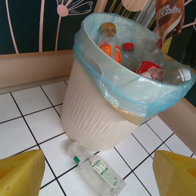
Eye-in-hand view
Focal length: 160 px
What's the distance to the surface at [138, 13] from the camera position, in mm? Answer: 670 mm.
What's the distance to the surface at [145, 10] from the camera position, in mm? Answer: 668 mm.
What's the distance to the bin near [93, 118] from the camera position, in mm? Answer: 363 mm.
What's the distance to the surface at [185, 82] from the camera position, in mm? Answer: 309 mm.
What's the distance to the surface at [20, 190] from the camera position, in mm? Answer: 67 mm.
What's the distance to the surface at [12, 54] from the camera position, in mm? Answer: 459 mm.
